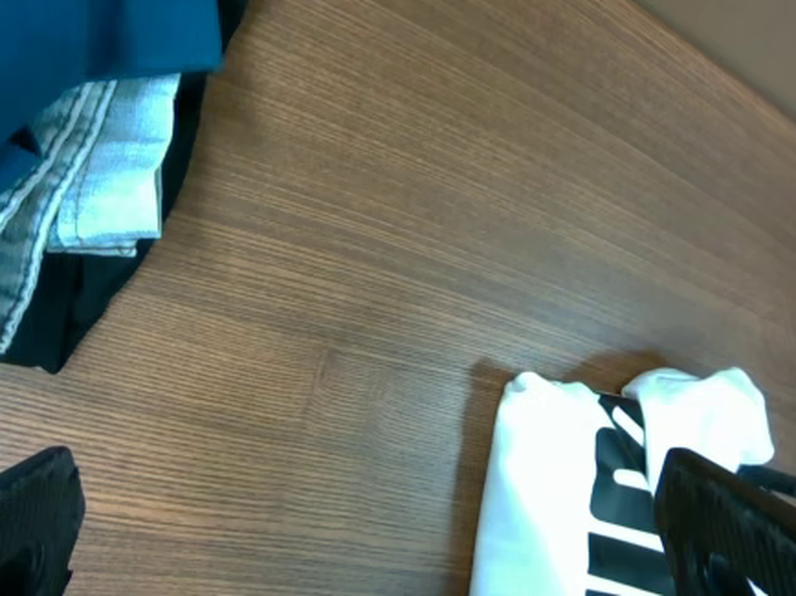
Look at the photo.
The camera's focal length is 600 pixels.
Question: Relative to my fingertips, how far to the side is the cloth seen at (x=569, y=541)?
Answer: Probably 0.106 m to the right.

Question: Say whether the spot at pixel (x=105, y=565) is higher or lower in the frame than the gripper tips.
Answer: The spot at pixel (x=105, y=565) is lower in the frame.

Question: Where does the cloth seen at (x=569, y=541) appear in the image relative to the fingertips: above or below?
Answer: The cloth seen at (x=569, y=541) appears below the fingertips in the image.

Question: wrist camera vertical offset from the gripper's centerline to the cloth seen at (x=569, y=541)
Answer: Shift 0.199 m down to line up.

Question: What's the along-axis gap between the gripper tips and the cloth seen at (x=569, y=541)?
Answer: Estimated 0.150 m.

